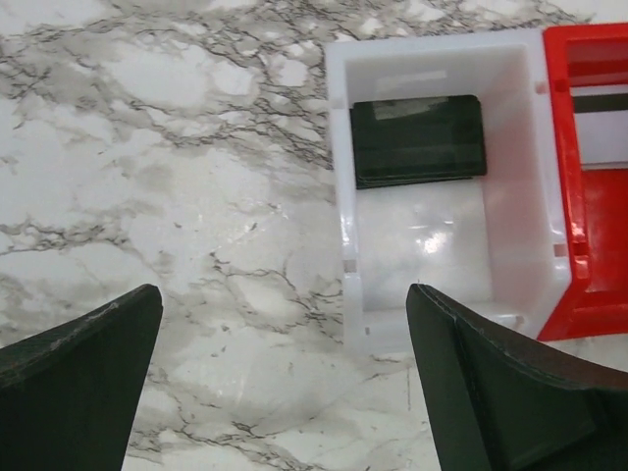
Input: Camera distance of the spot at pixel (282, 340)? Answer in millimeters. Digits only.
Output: 299
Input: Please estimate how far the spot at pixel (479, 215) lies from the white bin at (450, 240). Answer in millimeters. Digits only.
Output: 28
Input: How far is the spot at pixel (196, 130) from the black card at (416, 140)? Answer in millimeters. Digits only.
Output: 158
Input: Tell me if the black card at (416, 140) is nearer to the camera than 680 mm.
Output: Yes
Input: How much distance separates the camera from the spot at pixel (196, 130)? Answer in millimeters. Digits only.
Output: 312
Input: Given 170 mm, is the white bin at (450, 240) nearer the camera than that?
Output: No
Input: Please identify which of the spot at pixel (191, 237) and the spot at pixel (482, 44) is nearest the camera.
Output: spot at pixel (482, 44)
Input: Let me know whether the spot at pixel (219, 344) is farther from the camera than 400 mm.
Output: No
